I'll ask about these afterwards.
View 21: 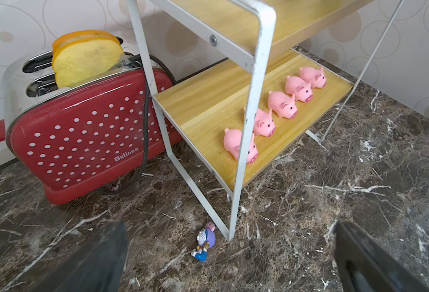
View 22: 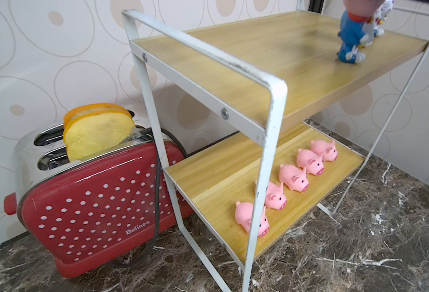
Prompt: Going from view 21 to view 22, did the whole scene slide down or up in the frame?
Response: Down.

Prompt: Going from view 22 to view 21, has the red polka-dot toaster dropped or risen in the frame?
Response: Risen.

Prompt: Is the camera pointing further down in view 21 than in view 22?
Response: Yes.

